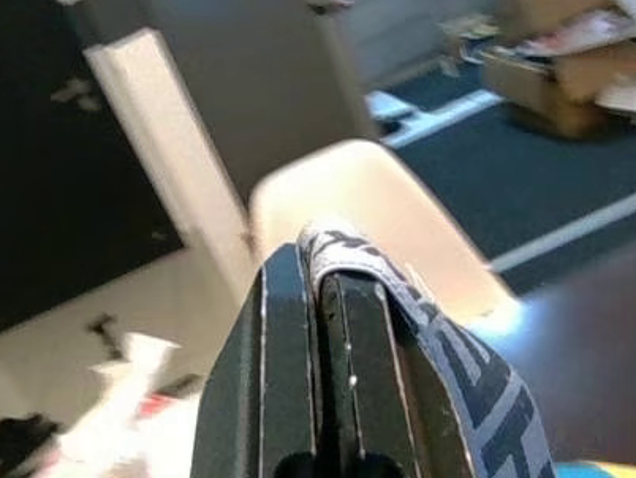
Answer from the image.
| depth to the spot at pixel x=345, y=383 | 77 mm |
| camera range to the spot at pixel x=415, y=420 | 73 mm |
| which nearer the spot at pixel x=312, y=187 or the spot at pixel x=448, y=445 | the spot at pixel x=448, y=445 |
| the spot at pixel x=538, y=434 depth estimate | 115 mm |
